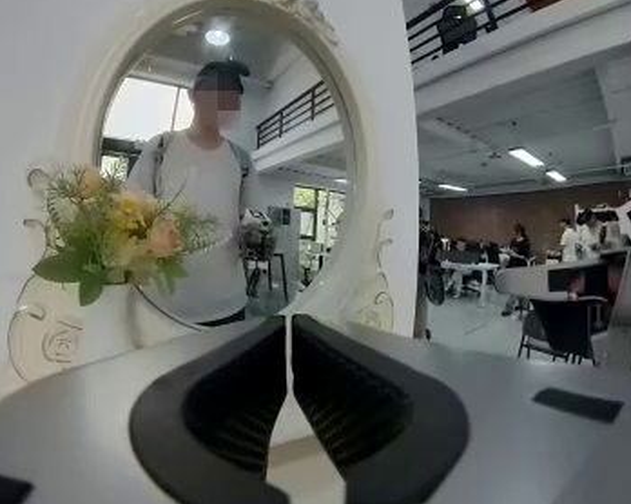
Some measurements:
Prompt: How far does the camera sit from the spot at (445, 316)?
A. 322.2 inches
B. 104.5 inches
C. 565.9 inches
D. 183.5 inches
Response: D.

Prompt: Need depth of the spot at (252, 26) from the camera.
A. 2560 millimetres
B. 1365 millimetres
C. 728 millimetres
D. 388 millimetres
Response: D.

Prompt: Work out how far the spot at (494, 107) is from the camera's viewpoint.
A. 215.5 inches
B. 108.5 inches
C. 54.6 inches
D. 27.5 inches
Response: B.

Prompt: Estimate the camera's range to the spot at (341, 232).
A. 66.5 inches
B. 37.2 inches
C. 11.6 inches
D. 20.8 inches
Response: D.

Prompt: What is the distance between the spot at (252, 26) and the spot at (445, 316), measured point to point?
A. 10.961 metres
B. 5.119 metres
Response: B.

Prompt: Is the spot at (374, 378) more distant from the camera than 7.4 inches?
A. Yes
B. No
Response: B.

